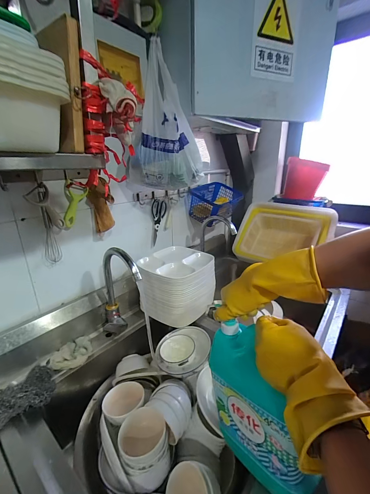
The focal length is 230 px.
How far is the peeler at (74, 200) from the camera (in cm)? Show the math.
Opposite edges: (78, 182), (64, 228)
True size ≈ 14.4 cm
Size in the image = √((78 - 64)² + (228 - 182)²) = 48 px
Distance = focal length · true size / size in the image = 230 · 14.4 / 48 = 69.0 cm
